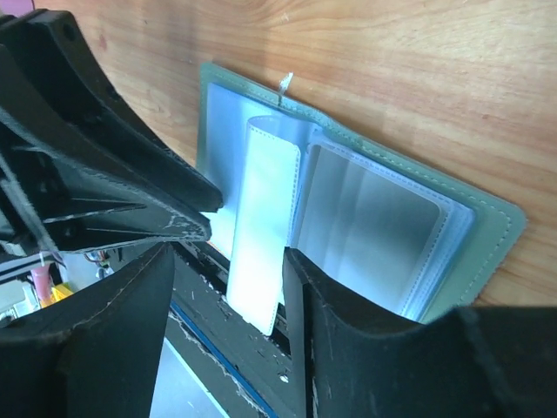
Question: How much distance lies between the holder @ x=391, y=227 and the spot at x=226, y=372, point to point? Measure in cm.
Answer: My estimate is 20.4 cm.

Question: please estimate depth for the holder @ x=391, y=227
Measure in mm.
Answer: Close to 140 mm.

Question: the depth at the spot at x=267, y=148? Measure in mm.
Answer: Looks like 162 mm.

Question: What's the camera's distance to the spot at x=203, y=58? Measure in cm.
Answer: About 20.4 cm from the camera.

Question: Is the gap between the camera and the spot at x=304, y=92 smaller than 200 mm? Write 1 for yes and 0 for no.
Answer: 1

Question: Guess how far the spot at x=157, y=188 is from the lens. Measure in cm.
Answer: Roughly 17.2 cm.

